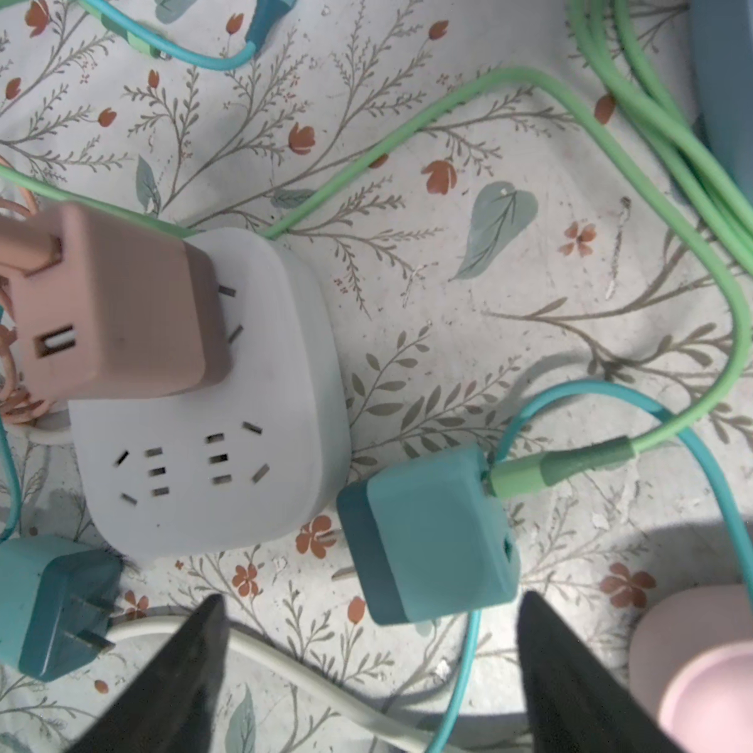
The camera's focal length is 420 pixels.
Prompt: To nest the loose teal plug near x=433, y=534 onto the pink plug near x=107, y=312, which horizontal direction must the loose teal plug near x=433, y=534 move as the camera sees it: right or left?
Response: Left

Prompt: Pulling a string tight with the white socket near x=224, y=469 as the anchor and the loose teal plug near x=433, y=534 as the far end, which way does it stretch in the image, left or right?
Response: Right

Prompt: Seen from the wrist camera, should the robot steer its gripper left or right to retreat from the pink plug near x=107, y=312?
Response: Right

